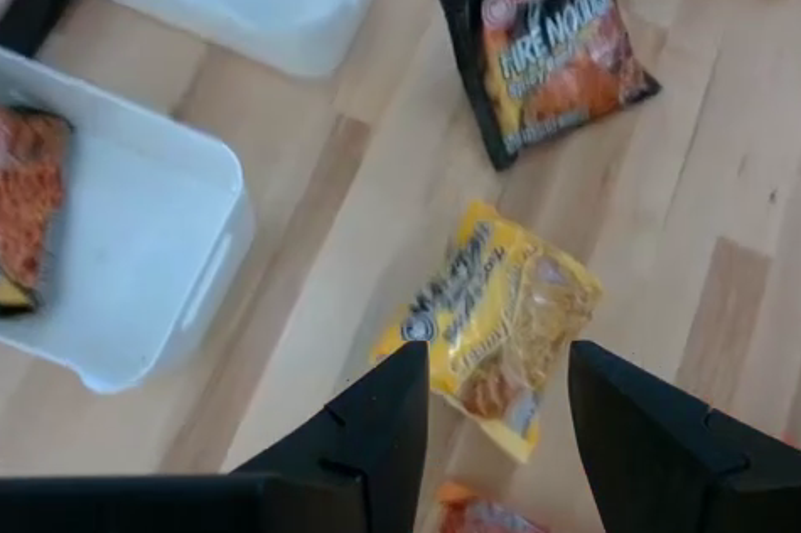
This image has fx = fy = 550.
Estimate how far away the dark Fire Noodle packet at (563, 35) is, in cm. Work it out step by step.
True size ≈ 12.4 cm
Edge pixels: (462, 79), (619, 12)
Size in the image = √((619 − 462)² + (79 − 12)²) = 171 px
Distance = focal length × true size / size in the image = 550 × 12.4 / 171 = 39.9 cm
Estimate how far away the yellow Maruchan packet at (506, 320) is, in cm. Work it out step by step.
True size ≈ 12.4 cm
Edge pixels: (450, 402), (556, 248)
Size in the image = √((556 − 450)² + (402 − 248)²) = 187 px
Distance = focal length × true size / size in the image = 550 × 12.4 / 187 = 36.5 cm
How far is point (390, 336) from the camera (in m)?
0.335
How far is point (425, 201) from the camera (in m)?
0.388
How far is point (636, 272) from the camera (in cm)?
39.9
